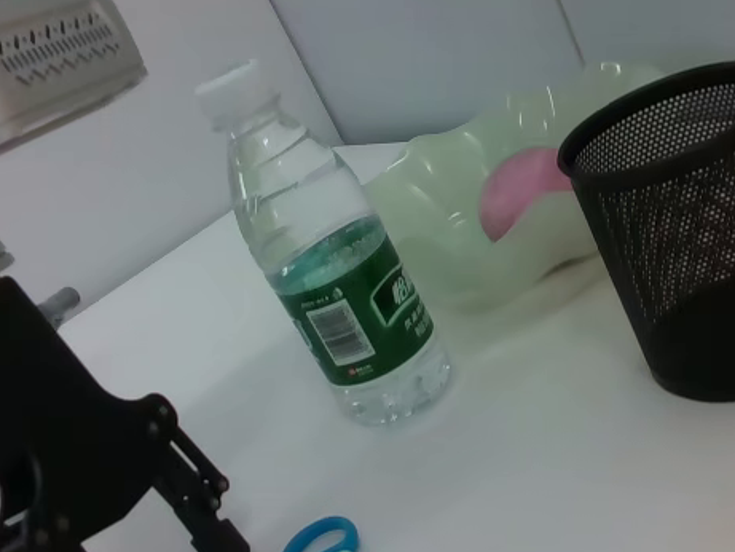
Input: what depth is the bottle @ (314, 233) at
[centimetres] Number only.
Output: 42.1
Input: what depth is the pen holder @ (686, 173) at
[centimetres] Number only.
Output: 32.5
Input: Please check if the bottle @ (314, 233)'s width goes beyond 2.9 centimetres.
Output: yes
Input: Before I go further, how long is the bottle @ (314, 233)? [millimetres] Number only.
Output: 176
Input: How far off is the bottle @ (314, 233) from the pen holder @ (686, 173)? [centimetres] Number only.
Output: 16.6
